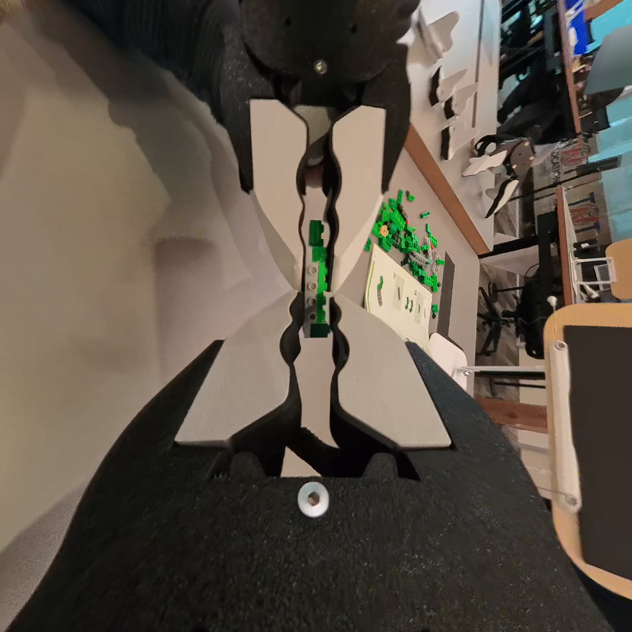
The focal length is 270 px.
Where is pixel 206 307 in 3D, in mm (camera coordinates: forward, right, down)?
(221, -91, -7)

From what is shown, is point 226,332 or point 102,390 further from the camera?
point 226,332

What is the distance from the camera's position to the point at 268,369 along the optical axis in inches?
3.25

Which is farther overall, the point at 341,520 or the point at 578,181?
the point at 578,181

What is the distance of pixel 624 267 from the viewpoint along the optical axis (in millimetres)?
1401

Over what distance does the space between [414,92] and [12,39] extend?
51.0 cm

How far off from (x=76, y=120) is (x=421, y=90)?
1.762 ft

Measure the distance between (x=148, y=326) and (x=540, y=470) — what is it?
4.011 m

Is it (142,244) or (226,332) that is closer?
(142,244)

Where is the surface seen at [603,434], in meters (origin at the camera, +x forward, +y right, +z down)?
(0.325, 0.353, 0.146)

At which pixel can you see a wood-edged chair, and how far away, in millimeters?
[598,444], 324 millimeters

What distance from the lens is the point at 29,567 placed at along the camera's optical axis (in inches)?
5.67

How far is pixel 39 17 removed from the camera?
168 mm

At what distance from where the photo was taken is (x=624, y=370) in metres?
0.340

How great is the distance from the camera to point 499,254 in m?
2.348

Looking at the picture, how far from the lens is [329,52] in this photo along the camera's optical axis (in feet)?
0.401

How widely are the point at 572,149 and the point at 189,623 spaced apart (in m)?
6.212

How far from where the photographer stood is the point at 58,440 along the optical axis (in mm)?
156

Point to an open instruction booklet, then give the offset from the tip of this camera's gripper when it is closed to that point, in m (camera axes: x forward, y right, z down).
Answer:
(396, 297), offset (0.268, 0.125, -0.019)
